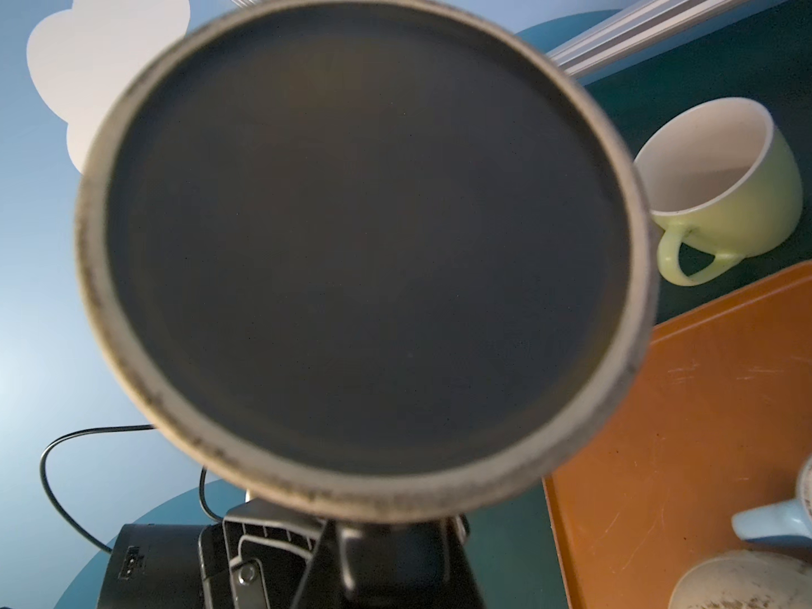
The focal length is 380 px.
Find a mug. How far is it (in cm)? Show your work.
Pixel: (717, 169)
Edge pixels: (677, 115), (748, 256)
Apparent size = √((748 - 677)² + (256 - 115)²) = 158 px
Real size ≈ 11.7 cm
Distance from the camera = focal length · real size / apparent size = 380 · 11.7 / 158 = 28.1 cm
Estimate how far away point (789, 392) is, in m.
0.259
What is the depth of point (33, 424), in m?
0.566
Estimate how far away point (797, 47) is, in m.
0.321
